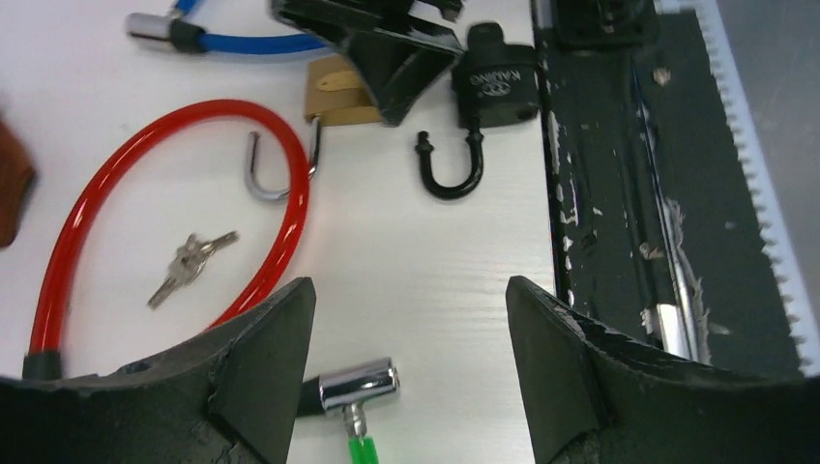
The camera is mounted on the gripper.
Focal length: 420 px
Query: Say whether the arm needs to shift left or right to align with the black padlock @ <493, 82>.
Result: Right
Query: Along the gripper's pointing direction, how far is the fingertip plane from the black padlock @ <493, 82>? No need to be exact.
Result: 0.17m
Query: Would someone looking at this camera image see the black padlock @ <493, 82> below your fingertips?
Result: No
